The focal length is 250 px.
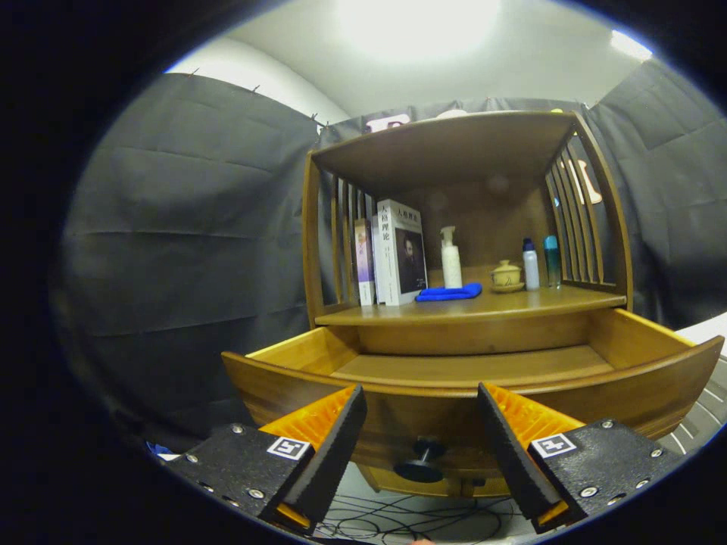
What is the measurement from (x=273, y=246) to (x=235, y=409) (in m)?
0.782

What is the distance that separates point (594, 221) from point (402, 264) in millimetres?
421

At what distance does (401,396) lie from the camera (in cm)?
15.6

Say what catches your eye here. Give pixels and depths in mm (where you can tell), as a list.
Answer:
- teal bottle (552, 261): 461 mm
- small lidded yellow cup (507, 275): 485 mm
- dark round knob (422, 460)
- folded blue cloth (448, 292): 527 mm
- top shelf (450, 140): 408 mm
- white pump bottle (451, 259): 568 mm

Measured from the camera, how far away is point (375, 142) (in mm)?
430

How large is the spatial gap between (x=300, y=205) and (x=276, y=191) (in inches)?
6.00

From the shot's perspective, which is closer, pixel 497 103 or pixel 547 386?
pixel 547 386

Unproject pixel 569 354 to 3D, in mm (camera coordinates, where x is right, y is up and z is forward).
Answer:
(353, -168, 300)

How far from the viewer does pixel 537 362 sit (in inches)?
12.36

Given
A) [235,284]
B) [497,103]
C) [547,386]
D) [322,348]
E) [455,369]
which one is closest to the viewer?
[547,386]

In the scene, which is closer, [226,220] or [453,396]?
[453,396]

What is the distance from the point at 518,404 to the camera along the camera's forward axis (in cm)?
9.1

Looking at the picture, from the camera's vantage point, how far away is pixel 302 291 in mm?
1099

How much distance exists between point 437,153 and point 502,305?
1.285ft

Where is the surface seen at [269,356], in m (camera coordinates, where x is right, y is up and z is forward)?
(-0.140, -0.131, 0.319)

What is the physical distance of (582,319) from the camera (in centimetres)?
31.3

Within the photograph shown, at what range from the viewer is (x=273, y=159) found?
3.681 ft

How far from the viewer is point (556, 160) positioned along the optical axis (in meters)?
0.395
